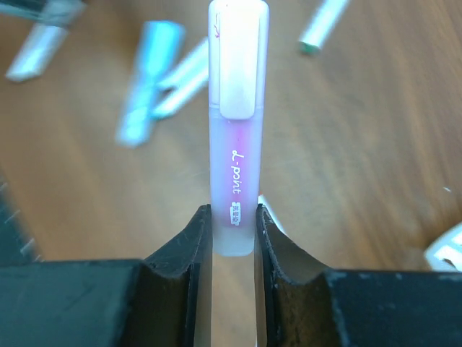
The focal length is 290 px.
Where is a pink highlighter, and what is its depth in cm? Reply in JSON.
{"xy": [238, 22], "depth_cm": 10.2}
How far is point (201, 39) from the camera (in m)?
0.27
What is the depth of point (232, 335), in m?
0.31
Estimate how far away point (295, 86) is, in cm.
27.5
